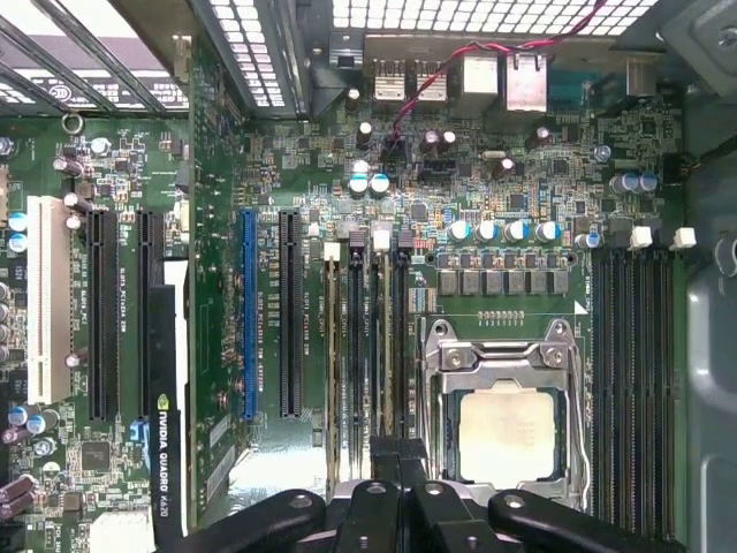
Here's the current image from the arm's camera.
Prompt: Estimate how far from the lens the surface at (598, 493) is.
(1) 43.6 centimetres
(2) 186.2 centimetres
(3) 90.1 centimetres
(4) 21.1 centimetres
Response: 4

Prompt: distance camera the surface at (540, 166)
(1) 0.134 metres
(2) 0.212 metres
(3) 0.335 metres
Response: 2

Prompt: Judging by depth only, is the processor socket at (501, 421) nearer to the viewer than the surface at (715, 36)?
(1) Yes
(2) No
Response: 2

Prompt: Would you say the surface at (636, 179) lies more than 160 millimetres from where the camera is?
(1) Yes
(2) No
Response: 1

